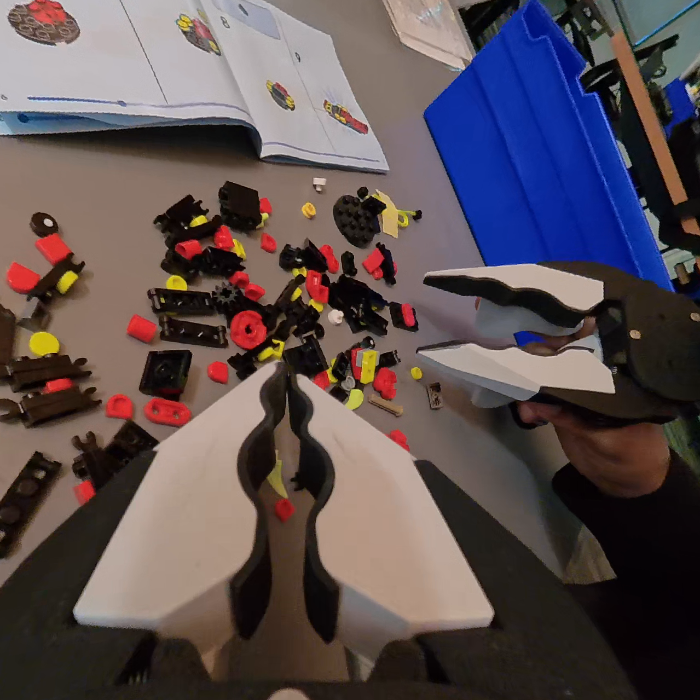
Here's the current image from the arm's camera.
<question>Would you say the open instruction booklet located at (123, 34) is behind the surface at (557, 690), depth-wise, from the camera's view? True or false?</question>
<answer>true</answer>
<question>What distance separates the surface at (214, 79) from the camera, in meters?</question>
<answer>About 0.203 m.</answer>
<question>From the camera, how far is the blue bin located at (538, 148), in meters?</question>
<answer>Its depth is about 0.398 m.</answer>
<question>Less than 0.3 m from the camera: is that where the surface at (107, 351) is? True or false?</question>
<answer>true</answer>
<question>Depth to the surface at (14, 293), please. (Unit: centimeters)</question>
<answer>The depth is 12.7 cm.</answer>
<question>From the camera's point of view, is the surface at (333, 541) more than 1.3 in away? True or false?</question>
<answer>true</answer>
